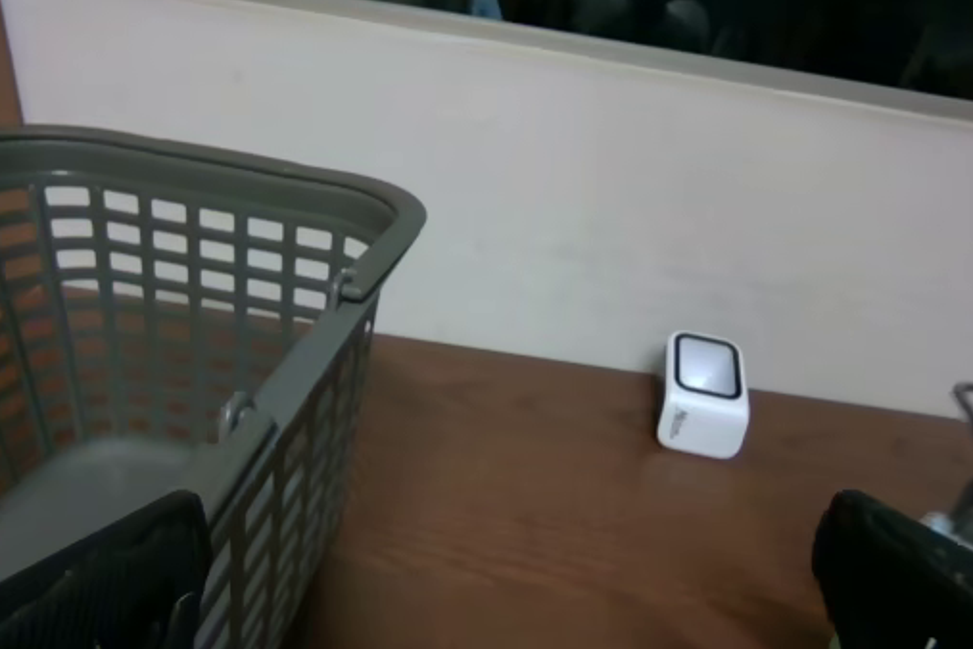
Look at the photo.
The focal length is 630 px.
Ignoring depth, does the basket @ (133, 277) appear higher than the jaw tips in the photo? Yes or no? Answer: Yes.
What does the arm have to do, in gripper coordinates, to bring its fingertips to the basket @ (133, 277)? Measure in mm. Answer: It's 268 mm left, 106 mm down and 342 mm forward.
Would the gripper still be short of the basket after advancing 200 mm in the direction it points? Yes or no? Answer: yes
